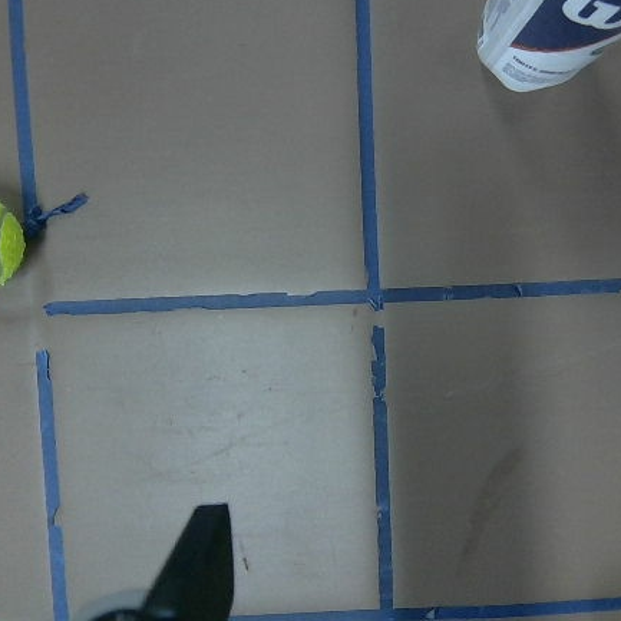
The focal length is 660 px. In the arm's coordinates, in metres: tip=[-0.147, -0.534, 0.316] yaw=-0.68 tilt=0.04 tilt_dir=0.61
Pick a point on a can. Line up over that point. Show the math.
Can: at (568, 19)
Going straight down, the gripper lands at: (390, 330)
Offset right in the picture ≈ 0.081 m
Offset up in the picture ≈ 0.170 m
Picture right, in the arm's axes = (cos(yaw), sin(yaw)) = (cos(-0.68), sin(-0.68)) = (0.778, -0.629)
Picture up, in the arm's axes = (-sin(yaw), cos(yaw)) = (0.629, 0.778)
Move = offset right × picture right + offset up × picture up = 0.081 × (0.778, -0.629) + 0.170 × (0.629, 0.778) = (0.170, 0.081) m
Goal = tip + move = (-0.147, -0.534) + (0.170, 0.081) = (0.023, -0.453) m
Length of the move = √(0.170² + 0.081²) = 0.188 m
Already lined up (within 0.02 m)? 0.188 ≥ 0.02, so no
